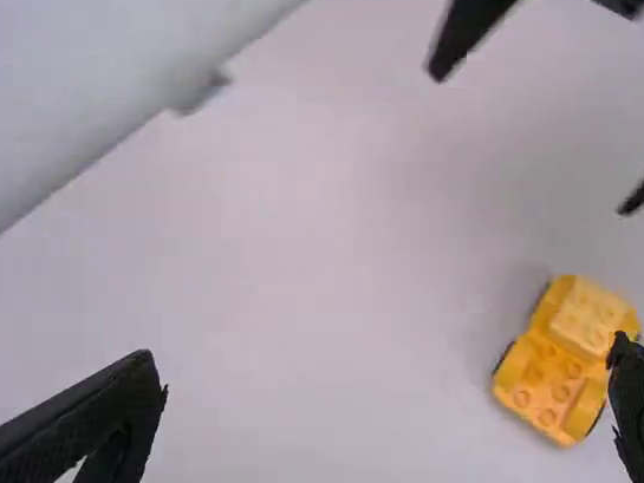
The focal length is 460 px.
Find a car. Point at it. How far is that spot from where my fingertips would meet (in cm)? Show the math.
Where the fingertips would meet: pixel (384, 371), depth ≈ 9.5 cm
Car: pixel (552, 373), depth ≈ 26.7 cm
Ahead = object depth - fingertip depth = 26.7 - 9.5 = 17.2 cm
Right of the fingertips ≈ 9.8 cm
Down from the fingertips ≈ 6.4 cm
Straight-line distance = sqrt(ahead^2 + right^2 + down^2) = sqrt(17.2^2 + 9.8^2 + 6.4^2) = 20.8 cm
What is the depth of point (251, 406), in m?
0.298
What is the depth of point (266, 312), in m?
0.333
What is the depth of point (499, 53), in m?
0.453
